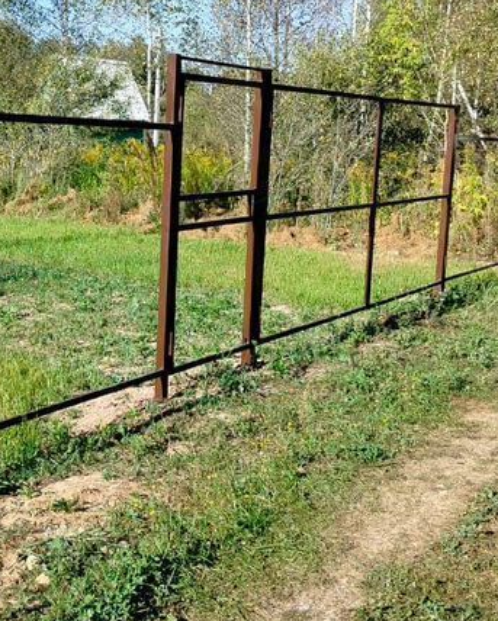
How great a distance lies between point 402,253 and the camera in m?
11.5

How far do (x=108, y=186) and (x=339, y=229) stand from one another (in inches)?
151

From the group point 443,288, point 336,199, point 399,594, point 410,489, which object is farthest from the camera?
point 336,199

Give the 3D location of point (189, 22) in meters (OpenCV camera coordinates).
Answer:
(-1.37, -6.65, 19.14)

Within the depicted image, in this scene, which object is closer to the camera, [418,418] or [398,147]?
[418,418]

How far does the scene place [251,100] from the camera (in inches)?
479

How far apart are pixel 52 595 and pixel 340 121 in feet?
33.4

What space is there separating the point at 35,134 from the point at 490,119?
302 inches

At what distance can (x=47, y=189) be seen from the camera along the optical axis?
1441cm

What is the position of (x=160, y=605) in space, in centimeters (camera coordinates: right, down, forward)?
(-28, 90, 271)

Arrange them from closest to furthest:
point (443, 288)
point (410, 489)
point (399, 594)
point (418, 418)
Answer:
point (399, 594) < point (410, 489) < point (418, 418) < point (443, 288)

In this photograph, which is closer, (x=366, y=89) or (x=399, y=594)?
(x=399, y=594)

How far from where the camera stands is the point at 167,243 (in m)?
4.30

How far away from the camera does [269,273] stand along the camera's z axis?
900cm

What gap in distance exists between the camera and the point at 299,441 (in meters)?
4.18

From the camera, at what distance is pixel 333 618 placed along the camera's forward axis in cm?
273

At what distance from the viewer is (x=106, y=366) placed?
5182 mm

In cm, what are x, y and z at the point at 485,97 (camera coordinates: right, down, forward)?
(375, -340, 1365)

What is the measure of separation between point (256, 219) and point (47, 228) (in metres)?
8.11

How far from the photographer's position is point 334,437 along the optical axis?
14.1 ft

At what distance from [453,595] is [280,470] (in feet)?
3.43

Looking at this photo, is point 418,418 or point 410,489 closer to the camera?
point 410,489

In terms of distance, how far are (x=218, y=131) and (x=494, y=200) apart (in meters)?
5.14
